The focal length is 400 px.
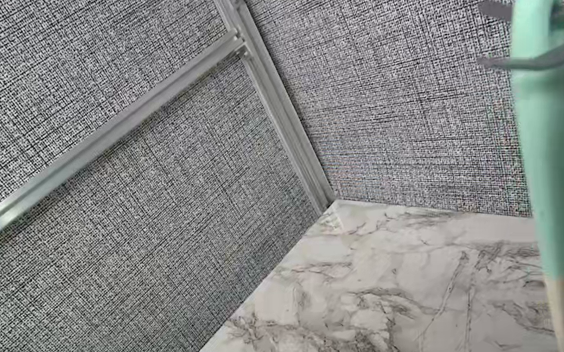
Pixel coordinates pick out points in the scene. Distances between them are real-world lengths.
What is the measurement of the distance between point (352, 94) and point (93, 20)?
1.519 ft

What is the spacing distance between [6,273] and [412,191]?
0.727 metres

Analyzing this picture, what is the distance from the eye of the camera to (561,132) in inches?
4.35

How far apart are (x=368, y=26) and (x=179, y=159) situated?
39.6 cm

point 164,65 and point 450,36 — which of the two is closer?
point 450,36

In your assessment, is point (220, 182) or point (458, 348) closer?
point (458, 348)

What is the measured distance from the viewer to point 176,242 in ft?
2.537

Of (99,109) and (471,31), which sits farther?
(99,109)

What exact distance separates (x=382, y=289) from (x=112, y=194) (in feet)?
1.607

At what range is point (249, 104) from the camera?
0.870 metres

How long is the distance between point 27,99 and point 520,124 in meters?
0.683

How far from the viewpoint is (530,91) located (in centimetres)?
10.7

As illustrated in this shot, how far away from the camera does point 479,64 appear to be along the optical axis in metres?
0.601

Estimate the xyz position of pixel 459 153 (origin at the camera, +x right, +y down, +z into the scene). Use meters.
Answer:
(0.285, -0.030, 0.692)

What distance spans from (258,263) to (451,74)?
51.5 centimetres

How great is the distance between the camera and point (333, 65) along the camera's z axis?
2.526ft

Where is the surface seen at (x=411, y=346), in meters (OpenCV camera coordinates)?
(0.174, 0.218, 0.537)

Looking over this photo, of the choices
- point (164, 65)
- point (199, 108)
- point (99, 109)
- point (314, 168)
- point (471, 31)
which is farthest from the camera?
point (314, 168)

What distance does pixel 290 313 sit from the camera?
2.302 ft

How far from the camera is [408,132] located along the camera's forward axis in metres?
0.737

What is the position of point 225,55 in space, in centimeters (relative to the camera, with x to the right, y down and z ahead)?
(-11.6, -21.4, 80.3)

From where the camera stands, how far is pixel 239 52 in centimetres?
83.7

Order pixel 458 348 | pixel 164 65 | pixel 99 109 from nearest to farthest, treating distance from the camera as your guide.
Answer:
pixel 458 348 < pixel 99 109 < pixel 164 65
